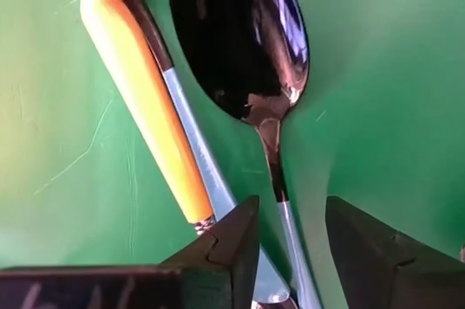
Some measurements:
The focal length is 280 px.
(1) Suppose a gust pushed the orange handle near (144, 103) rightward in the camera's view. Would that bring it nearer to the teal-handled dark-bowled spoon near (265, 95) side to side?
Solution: yes
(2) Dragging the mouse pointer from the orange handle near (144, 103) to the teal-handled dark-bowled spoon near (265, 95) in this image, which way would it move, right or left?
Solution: right
